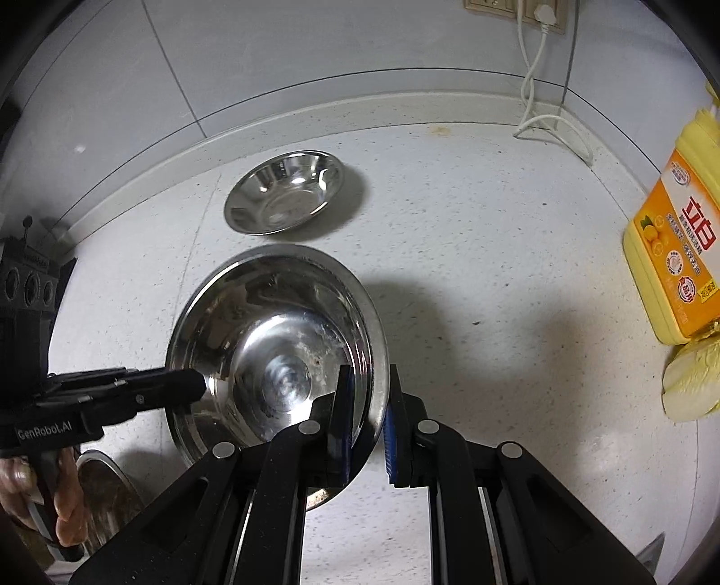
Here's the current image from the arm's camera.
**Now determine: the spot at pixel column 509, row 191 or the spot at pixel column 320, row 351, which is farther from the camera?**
the spot at pixel column 509, row 191

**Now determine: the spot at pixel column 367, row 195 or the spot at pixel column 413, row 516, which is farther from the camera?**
the spot at pixel column 367, row 195

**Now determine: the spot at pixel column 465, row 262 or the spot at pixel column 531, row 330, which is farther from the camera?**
the spot at pixel column 465, row 262

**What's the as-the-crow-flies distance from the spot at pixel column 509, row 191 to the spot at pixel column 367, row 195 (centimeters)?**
roughly 16.0 centimeters

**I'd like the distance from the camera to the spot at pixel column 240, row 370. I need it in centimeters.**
roughly 16.7 centimeters

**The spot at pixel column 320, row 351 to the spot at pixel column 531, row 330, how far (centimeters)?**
roughly 16.0 centimeters

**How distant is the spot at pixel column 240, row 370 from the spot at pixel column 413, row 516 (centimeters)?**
roughly 15.2 centimeters

